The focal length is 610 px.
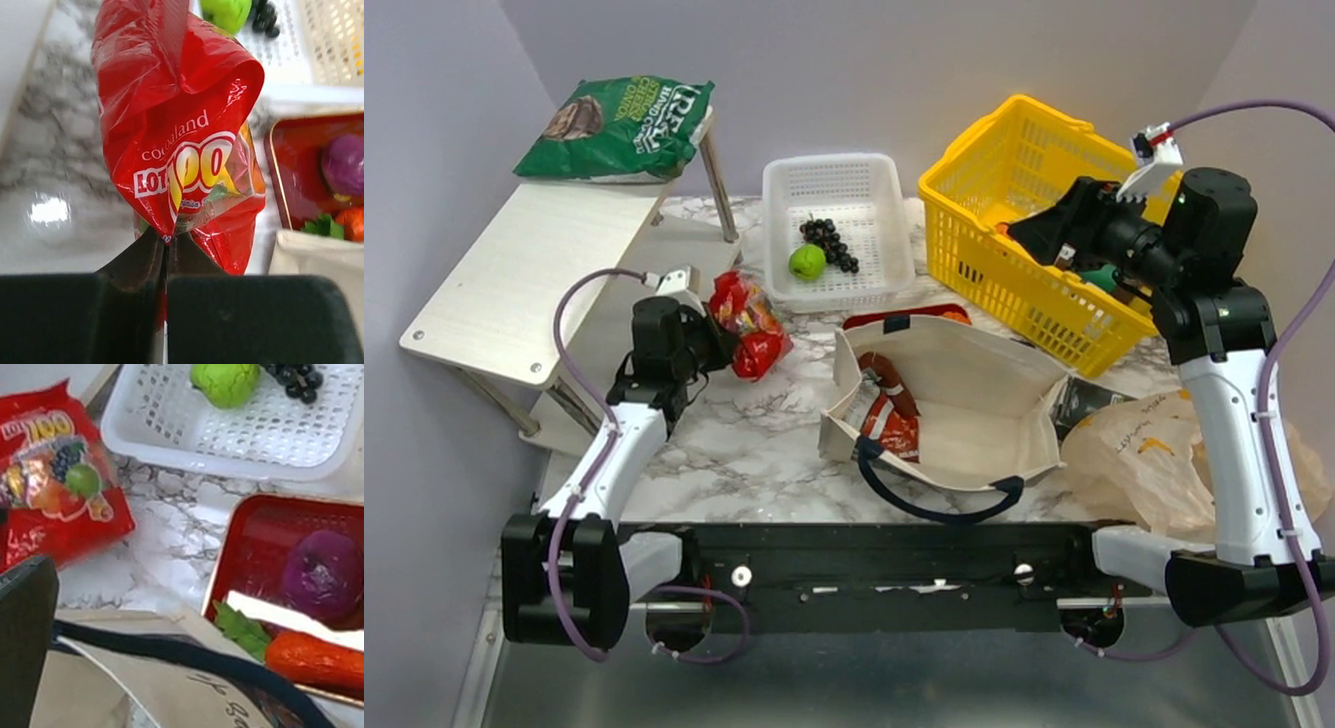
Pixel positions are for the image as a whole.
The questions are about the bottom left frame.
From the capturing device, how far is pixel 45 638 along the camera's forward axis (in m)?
0.146

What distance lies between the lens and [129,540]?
0.679m

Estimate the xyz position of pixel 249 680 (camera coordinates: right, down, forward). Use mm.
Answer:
(44, 85, 395)

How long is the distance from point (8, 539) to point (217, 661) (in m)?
0.279

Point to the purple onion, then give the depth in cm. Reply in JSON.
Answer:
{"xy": [324, 574], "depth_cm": 48.9}

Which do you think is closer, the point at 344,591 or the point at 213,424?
the point at 344,591

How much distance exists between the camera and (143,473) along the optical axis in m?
0.700

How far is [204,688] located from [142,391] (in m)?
0.371

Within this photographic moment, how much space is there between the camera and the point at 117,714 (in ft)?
1.838

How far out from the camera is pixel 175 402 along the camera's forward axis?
25.81 inches

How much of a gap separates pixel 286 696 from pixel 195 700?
8.5cm

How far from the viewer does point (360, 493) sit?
21.87 inches

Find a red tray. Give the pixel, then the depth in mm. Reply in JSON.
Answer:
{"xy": [254, 542], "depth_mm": 592}

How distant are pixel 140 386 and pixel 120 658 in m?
0.374

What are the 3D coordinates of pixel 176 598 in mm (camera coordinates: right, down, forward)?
(-4, 51, 623)

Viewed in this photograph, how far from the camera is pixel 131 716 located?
554 mm

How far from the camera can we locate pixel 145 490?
2.265 feet

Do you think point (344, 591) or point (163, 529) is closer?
point (344, 591)

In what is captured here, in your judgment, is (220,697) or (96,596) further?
(96,596)
